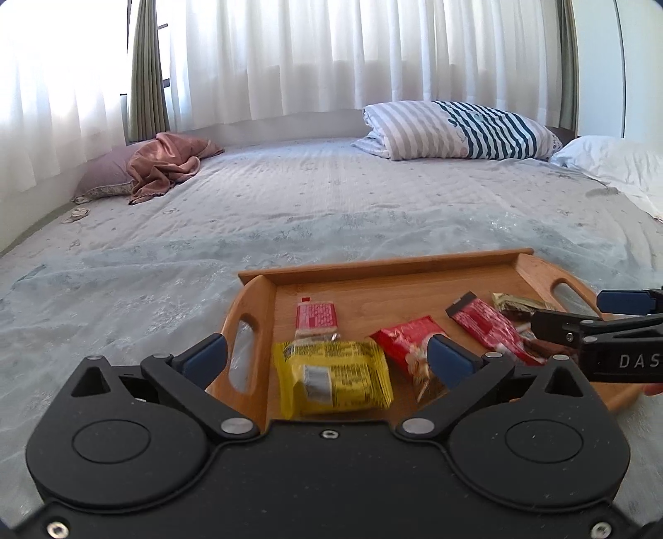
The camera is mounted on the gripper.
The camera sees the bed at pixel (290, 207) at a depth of 594 mm.
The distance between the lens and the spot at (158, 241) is 419 mm.
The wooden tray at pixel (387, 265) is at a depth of 340 mm.
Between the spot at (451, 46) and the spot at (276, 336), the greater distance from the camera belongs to the spot at (451, 46).
